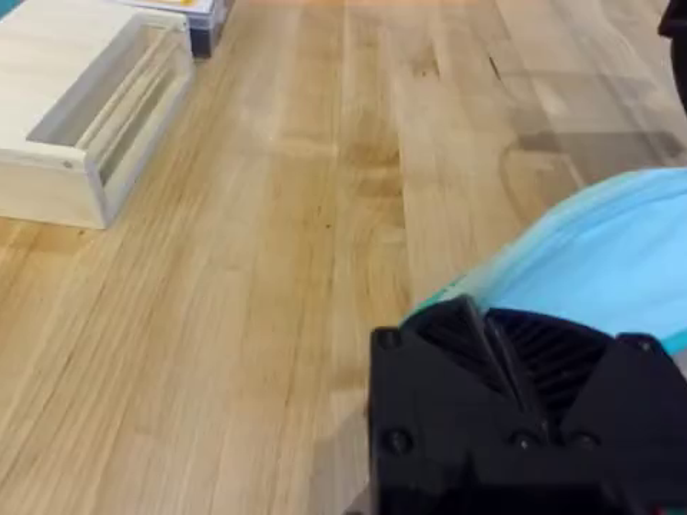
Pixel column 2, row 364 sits 24.9 centimeters from the camera.
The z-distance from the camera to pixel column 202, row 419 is 24.0 centimeters.
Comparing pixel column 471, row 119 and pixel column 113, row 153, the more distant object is pixel column 471, row 119.
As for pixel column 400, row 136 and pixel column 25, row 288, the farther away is pixel column 400, row 136.
